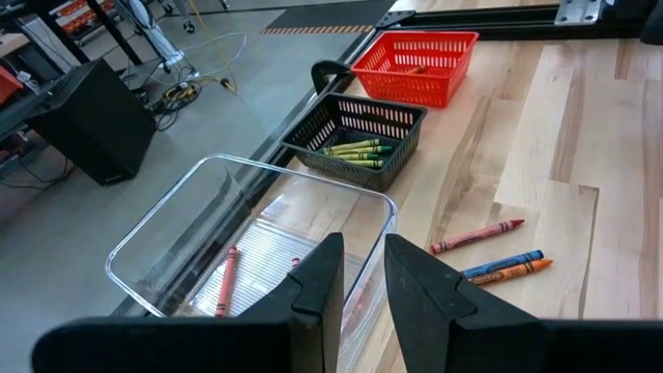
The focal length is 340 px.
From the orange crayon at (516, 270), is the gripper toward the right or left edge of the image?
Left.
In the frame, are the gripper jaws left or right of the red crayon at (508, 226)?
Left.
Would moving the gripper ahead by 30cm leave its fingertips short of the red crayon at (508, 226)?
No.
Which vertical direction in the frame moves the gripper toward the orange crayon at (516, 270)?
Down.
